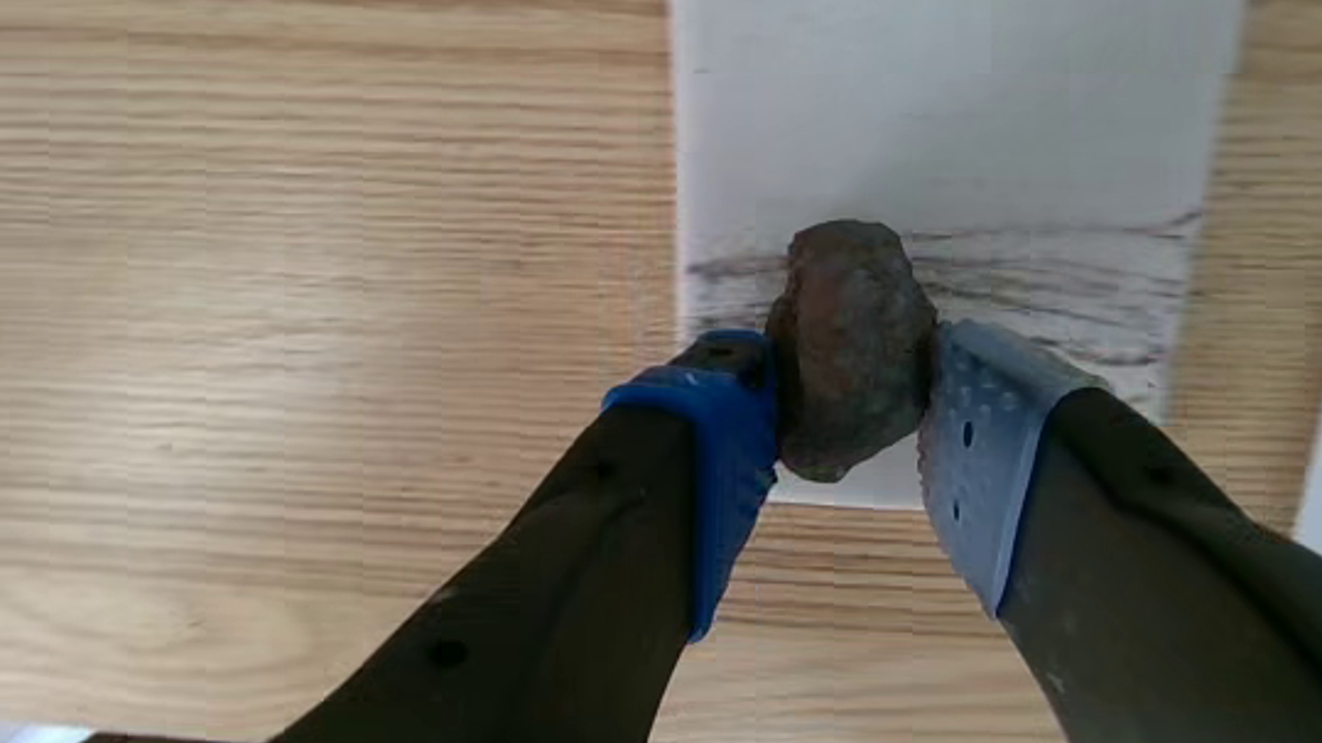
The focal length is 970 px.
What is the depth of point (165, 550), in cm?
15.4
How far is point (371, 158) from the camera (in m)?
0.12
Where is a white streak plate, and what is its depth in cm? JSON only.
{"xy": [960, 55], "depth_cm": 10.2}
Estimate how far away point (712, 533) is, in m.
0.12
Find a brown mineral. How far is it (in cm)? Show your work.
Location: (847, 349)
Opposite edges: (776, 357), (935, 341)
Size in the image = √((935 − 776)² + (357 − 341)²) = 160 px
True size ≈ 2.1 cm
Depth = focal length × true size / size in the image = 970 × 2.1 / 160 = 12.7 cm
